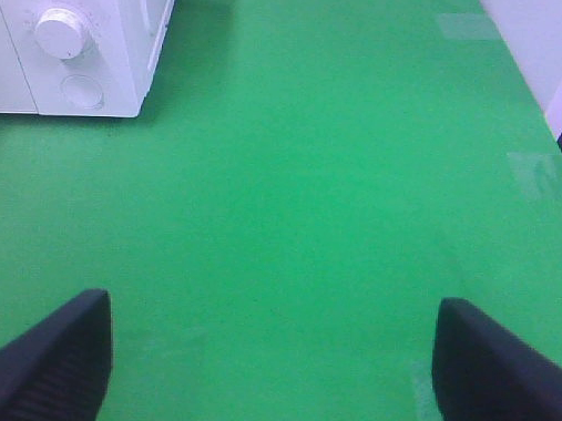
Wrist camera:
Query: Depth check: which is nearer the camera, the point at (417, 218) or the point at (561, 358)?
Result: the point at (561, 358)
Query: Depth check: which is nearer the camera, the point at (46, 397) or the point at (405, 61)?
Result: the point at (46, 397)
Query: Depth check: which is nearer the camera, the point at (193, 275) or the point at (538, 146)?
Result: the point at (193, 275)
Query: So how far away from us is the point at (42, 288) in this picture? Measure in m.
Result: 0.412 metres
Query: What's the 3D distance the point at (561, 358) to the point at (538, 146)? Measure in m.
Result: 0.220 metres
